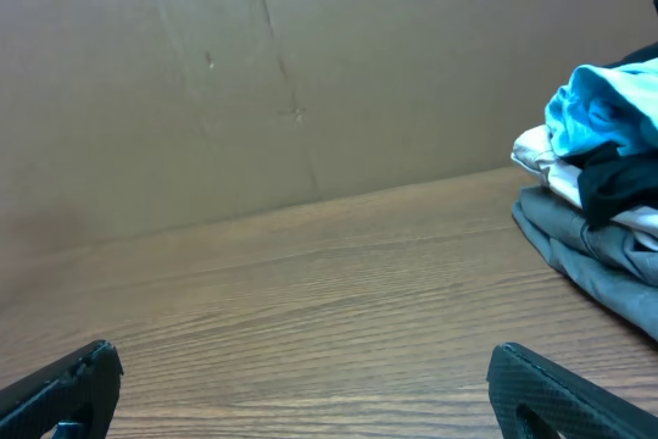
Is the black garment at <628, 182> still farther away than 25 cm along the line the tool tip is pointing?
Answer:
No.
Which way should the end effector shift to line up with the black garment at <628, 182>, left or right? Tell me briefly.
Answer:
Easy: right.
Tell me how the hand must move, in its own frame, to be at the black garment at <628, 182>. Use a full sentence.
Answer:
The gripper should go 23.7 cm to the right, 2.4 cm down and 20.2 cm forward.
